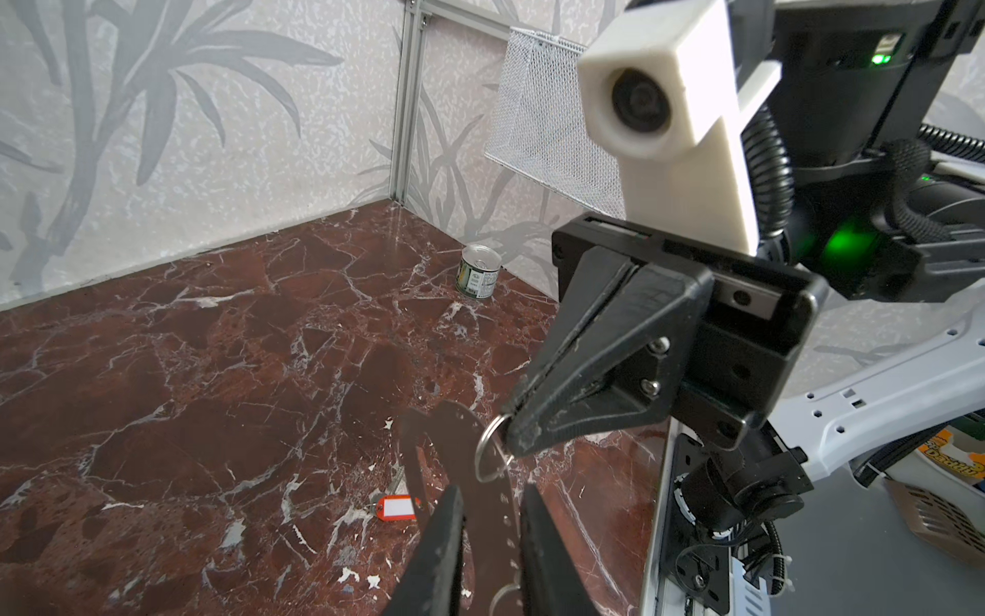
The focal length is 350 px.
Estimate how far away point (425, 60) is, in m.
0.714
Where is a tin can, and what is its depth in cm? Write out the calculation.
Location: (480, 264)
Opposite edges: (472, 297), (484, 245)
Span in the image = √((484 − 472)² + (297 − 245)²) = 53 px
True span ≈ 9.2 cm
Distance = focal length × true span ÷ span in the image = 350 × 9.2 ÷ 53 = 60.8 cm
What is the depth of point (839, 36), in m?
0.125
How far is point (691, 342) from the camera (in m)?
0.132
